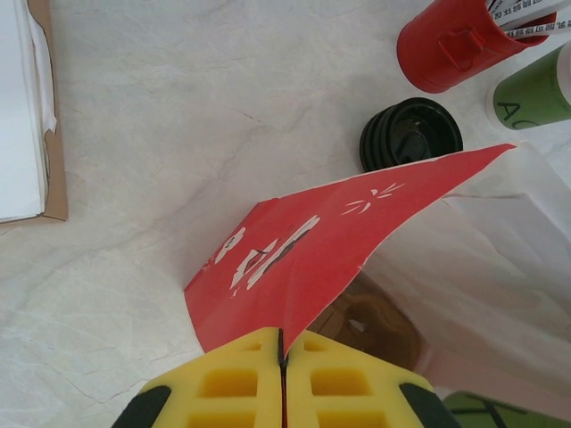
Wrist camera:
viewer distance to pixel (102, 97) - 30.3 centimetres
the loose lid at pixel (410, 134) vs the napkin tray at pixel (22, 107) farther - the loose lid
range to the red cup at pixel (451, 40) - 33.4 centimetres
pixel (121, 292) distance from lens - 29.8 centimetres
